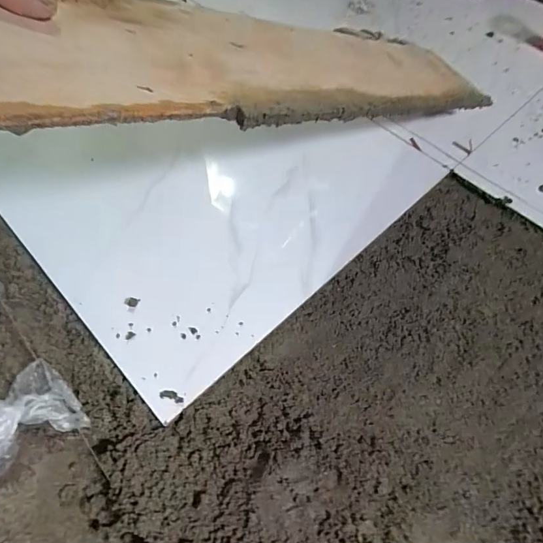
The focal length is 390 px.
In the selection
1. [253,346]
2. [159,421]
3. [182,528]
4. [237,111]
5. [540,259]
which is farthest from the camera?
[540,259]

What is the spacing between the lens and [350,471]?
441 millimetres

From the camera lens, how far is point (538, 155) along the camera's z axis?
0.68 m

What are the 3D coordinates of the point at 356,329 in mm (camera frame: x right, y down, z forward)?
(114, 81, 530)

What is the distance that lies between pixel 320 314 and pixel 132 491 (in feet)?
1.04

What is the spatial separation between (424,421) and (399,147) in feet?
1.45

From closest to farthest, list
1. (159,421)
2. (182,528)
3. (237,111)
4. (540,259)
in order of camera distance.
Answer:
(237,111)
(182,528)
(159,421)
(540,259)

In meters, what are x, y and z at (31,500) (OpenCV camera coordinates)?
(-0.286, 0.273, 0.433)

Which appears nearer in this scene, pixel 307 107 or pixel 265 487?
pixel 307 107

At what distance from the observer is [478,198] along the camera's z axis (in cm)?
64.9

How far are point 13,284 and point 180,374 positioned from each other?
29.6 cm

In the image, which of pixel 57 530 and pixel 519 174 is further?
pixel 519 174

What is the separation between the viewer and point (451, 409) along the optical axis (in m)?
0.48

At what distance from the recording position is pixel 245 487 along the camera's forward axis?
0.42 m

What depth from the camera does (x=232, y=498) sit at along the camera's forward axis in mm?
416

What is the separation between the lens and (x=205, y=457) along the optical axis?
0.44 m

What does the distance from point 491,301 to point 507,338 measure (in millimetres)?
56

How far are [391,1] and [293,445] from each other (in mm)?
913

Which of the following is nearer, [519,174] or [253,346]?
[253,346]

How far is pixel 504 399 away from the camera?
48.9 centimetres

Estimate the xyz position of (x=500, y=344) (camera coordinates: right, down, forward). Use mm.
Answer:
(301, 99, 525)

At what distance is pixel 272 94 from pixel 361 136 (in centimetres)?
40.9

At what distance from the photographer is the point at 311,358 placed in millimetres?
505
